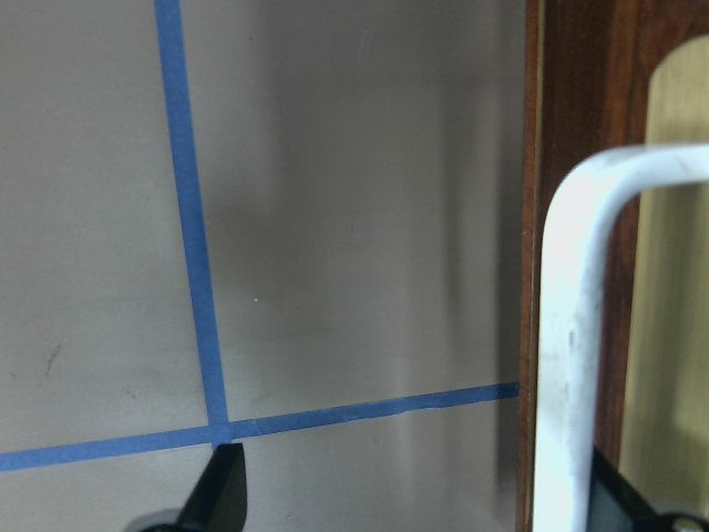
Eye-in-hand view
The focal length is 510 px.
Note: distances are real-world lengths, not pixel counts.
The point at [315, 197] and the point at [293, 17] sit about 3.1 inches from each other.
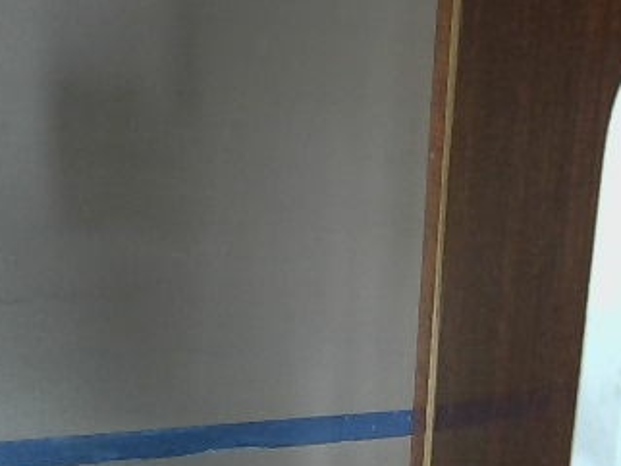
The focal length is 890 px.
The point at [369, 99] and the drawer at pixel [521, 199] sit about 2.6 inches from each other.
